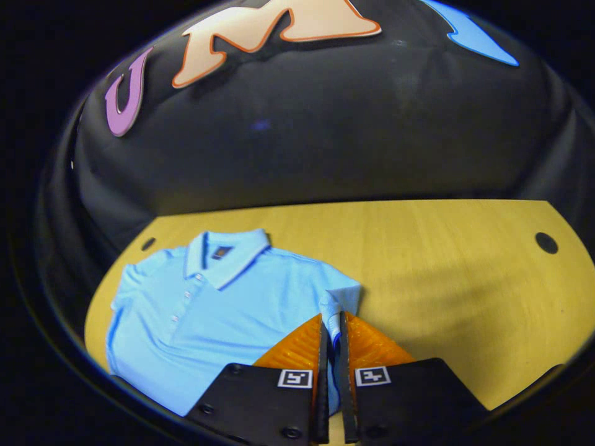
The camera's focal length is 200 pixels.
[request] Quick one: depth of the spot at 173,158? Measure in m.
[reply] From the viewpoint of this photo, the spot at 173,158 is 0.355 m away.
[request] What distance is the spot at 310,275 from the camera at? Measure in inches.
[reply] The camera sees the spot at 310,275 at a depth of 9.3 in.
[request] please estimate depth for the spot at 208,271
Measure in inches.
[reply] The z-distance from the camera to the spot at 208,271 is 11.1 in.
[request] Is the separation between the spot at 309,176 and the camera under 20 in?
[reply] yes
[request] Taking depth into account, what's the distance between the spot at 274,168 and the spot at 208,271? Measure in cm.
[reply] The vector from the spot at 274,168 to the spot at 208,271 has a length of 22.2 cm.
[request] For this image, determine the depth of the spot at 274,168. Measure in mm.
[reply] The estimated depth of the spot at 274,168 from the camera is 335 mm.
